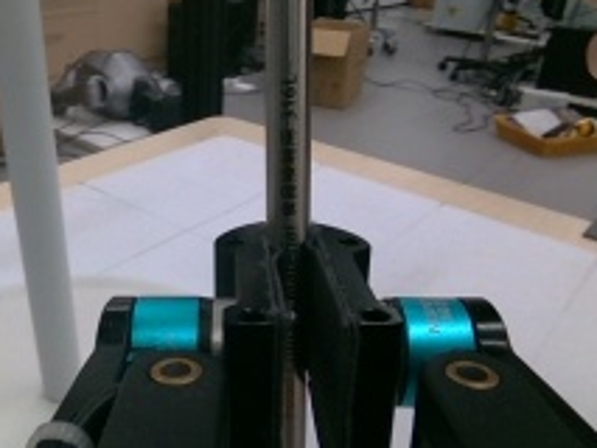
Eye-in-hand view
[INFO] farthest of the thin metal shaft @ (284, 79) and pixel (60, 99): pixel (60, 99)
[INFO] pixel (348, 54)-pixel (23, 413) closer to camera: pixel (23, 413)
[INFO] 3D dist pixel (334, 121) to pixel (54, 163): 2.9 m
